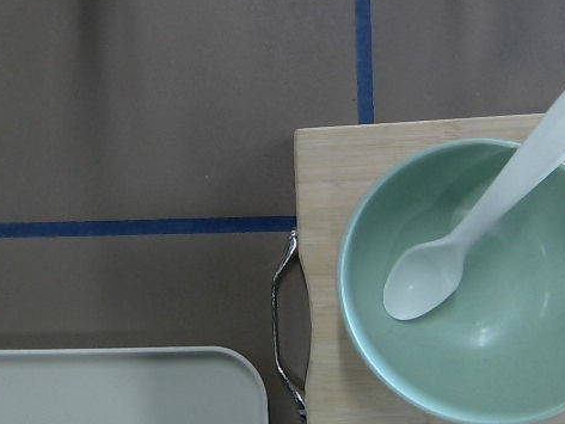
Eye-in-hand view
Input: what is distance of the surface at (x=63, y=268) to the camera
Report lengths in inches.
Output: 14.5 inches
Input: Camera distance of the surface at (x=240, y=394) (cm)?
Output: 35.7 centimeters
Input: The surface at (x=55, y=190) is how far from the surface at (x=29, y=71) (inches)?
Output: 3.4 inches
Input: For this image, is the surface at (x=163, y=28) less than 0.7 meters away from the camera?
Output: yes
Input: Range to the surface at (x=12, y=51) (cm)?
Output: 37.7 centimeters
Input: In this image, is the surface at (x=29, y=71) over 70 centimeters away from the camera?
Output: no
